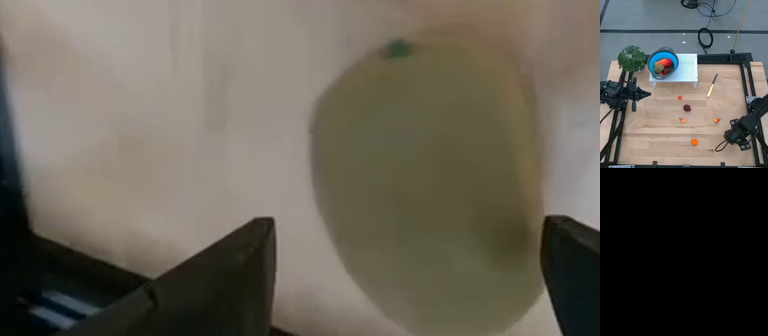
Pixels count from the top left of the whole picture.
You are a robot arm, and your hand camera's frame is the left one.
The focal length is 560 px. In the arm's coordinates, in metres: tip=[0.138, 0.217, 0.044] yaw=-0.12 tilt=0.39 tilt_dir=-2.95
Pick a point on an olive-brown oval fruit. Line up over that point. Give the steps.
Olive-brown oval fruit: at (429, 182)
Where the gripper would land: (421, 210)
Offset right in the image: about 0.000 m
Offset up in the image: about 0.006 m
Image right, in the arm's axes = (cos(yaw), sin(yaw)) = (cos(-0.12), sin(-0.12)) = (0.993, -0.120)
Image up, in the arm's axes = (-sin(yaw), cos(yaw)) = (0.120, 0.993)
Move = offset right * image right + offset up * image up = 0.000 * (0.993, -0.120) + 0.006 * (0.120, 0.993) = (0.001, 0.006) m
Target = tip + move = (0.138, 0.217) + (0.001, 0.006) = (0.139, 0.223) m
Distance to move = sqrt(0.001^2 + 0.006^2) = 0.006 m
Lined up before moving (within 0.02 m)? 0.006 < 0.02, so yes
